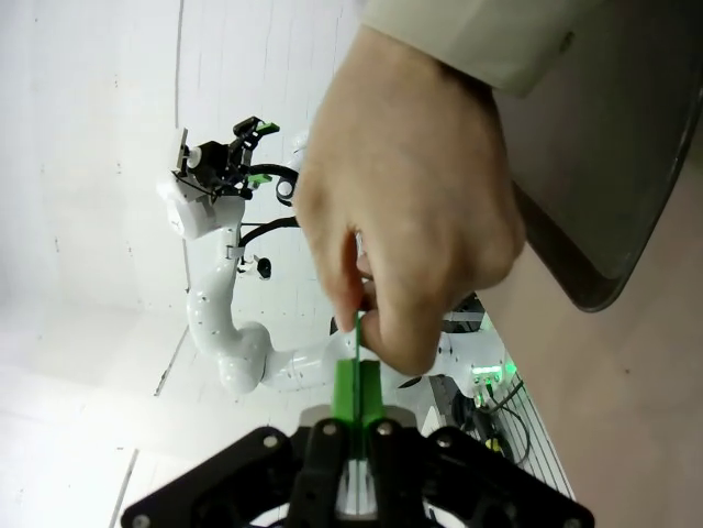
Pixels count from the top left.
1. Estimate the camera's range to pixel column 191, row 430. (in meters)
Approximately 2.854 meters.
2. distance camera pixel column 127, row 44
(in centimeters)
Approximately 242.2 centimeters.
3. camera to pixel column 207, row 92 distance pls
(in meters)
Approximately 2.727 meters.
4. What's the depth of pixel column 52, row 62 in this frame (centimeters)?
Approximately 237.4 centimeters.
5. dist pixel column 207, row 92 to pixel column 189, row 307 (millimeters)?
Approximately 2506 millimeters.
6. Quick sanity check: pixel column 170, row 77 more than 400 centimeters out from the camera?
No.
